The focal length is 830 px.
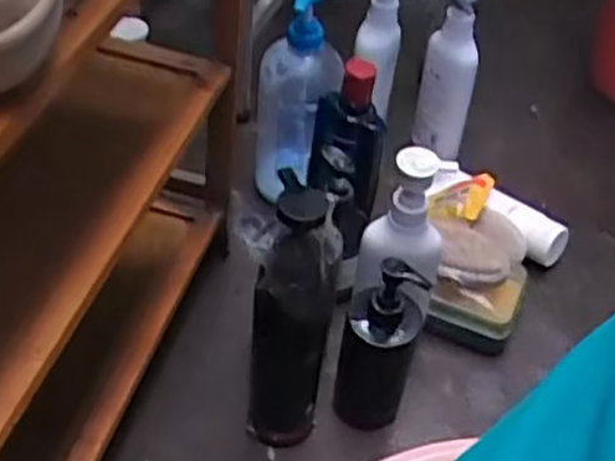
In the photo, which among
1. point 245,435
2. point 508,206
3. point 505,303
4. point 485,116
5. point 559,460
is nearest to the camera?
point 559,460

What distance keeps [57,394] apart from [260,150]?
367mm

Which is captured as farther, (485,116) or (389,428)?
(485,116)

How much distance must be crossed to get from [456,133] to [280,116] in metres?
0.263

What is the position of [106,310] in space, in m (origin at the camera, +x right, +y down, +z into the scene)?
(-0.186, 0.073, 0.767)

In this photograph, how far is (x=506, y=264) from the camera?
84.2 cm

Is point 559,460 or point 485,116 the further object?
point 485,116

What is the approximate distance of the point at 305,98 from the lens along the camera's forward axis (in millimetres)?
892

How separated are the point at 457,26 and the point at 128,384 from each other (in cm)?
52.3

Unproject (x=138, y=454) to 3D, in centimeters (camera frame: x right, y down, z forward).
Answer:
(-14.8, 19.5, 72.8)

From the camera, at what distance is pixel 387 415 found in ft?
2.545

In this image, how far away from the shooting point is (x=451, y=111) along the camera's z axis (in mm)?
1001

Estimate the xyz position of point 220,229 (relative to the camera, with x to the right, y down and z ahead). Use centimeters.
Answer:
(-9.0, -0.1, 86.4)

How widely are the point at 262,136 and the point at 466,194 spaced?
0.231 metres

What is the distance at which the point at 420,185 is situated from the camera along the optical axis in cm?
67.8

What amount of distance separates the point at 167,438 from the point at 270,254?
252 millimetres

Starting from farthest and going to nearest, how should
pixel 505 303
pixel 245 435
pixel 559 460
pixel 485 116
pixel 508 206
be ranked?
pixel 485 116 → pixel 508 206 → pixel 505 303 → pixel 245 435 → pixel 559 460

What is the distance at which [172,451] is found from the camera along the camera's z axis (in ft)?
2.430

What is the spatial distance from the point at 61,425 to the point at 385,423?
0.295m

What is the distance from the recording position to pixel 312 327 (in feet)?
2.249

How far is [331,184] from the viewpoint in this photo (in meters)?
0.804

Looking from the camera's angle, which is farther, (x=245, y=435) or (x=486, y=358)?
(x=486, y=358)

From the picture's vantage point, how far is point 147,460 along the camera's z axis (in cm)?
72.8
